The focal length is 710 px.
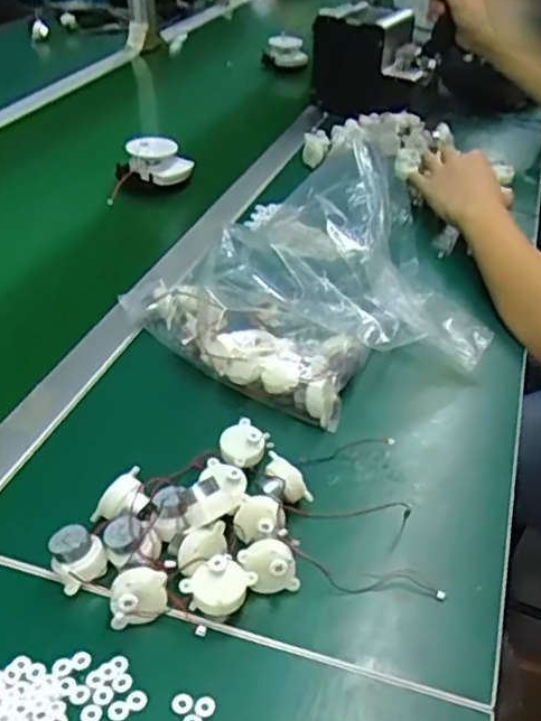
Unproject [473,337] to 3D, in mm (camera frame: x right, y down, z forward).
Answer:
(183, -21, 636)

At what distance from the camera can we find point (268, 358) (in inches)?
22.37

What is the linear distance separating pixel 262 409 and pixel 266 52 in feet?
3.132

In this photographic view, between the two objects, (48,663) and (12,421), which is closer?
(48,663)

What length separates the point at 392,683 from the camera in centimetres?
40.0

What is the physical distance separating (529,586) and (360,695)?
115.4 centimetres

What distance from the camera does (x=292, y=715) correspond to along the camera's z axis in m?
0.386

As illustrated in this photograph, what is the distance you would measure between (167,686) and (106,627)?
54 millimetres

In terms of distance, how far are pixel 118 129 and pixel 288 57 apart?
39.2cm

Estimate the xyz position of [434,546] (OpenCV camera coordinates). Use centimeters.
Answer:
(11.0, 12.5, 47.3)

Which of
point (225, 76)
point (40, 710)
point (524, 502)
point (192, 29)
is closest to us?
point (40, 710)

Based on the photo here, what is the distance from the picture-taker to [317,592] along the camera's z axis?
446mm

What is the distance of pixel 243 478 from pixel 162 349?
0.648 ft

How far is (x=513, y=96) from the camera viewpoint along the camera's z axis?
117.9 cm

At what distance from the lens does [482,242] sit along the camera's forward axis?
757 millimetres

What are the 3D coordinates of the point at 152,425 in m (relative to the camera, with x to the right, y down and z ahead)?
(-0.101, 0.057, 0.623)

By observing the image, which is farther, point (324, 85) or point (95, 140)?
point (95, 140)

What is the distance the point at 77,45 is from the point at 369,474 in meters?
1.265

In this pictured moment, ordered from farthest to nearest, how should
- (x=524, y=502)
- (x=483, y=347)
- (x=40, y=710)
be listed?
(x=524, y=502), (x=483, y=347), (x=40, y=710)

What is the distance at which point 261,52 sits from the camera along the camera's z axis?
133.1 centimetres

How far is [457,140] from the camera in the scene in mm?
1071

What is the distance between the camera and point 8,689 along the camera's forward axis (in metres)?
0.388

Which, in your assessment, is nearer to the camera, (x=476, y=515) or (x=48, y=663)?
(x=48, y=663)
